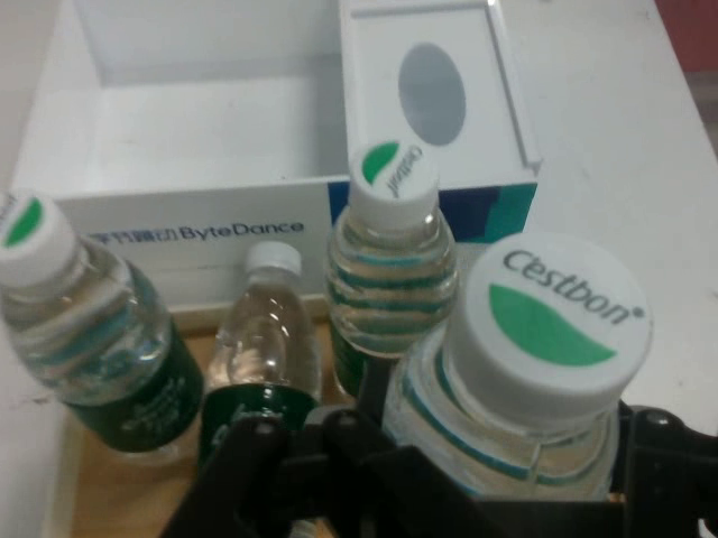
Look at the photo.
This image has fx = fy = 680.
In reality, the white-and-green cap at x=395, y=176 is 3 centimeters wide.
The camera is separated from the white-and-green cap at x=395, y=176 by 26 centimeters.
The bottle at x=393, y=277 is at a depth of 28 centimeters.
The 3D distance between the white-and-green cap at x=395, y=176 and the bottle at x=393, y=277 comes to 4 centimeters.
